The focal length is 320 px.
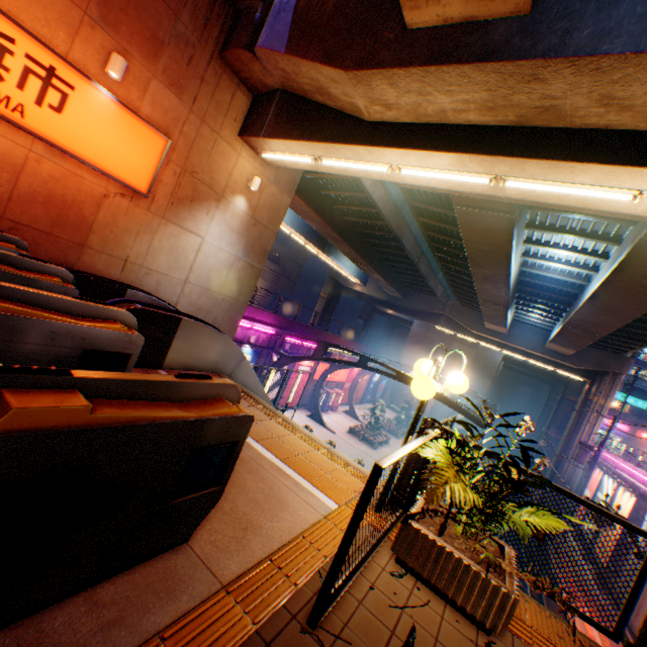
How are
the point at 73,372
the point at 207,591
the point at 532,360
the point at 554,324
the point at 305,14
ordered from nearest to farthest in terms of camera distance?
the point at 73,372 < the point at 207,591 < the point at 305,14 < the point at 554,324 < the point at 532,360

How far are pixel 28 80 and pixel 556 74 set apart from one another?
30.6ft

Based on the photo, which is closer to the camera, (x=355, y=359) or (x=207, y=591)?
(x=207, y=591)

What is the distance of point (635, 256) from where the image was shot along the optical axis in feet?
33.8

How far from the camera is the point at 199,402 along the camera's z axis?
2.31 meters

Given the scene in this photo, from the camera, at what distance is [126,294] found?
6.79m

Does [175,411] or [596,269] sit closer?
[175,411]

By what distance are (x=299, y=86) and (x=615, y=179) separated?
24.6 feet

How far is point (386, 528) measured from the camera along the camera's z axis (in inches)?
137

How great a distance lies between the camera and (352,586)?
2.73 metres

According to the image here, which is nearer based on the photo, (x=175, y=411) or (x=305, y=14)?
(x=175, y=411)

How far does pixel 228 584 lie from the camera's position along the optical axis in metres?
2.27

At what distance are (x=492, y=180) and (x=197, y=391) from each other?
7382 millimetres

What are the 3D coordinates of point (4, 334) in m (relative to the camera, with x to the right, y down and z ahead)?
(-2.52, 0.08, 2.56)

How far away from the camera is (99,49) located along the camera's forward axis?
6.96m

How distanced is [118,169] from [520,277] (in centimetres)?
2078

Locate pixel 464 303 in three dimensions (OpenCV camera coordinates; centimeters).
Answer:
(1494, -209, 3428)

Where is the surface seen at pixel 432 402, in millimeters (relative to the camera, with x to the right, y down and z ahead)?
(14624, 10679, 43531)

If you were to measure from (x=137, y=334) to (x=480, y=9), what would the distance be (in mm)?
7216

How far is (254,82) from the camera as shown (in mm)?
9594

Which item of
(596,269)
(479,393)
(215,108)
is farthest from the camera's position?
(479,393)

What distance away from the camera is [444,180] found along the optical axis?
7852 mm

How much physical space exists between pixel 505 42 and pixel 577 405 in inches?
1364
